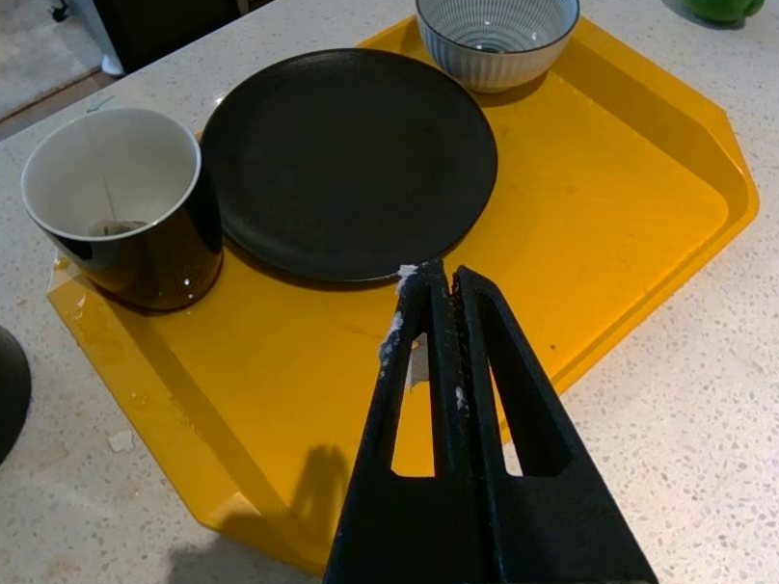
Looking at the black mug at (x=118, y=191), how wide is it (m)? A rough figure will do. Leave out the unit. 0.11
The black plate — depth (m)? A rough figure will do. Leave out the unit. 0.44
If I drew a straight line from the yellow tray at (x=238, y=377) to the black plate at (x=349, y=150), how long would it be (m)? A rough figure will do. Leave out the unit. 0.18
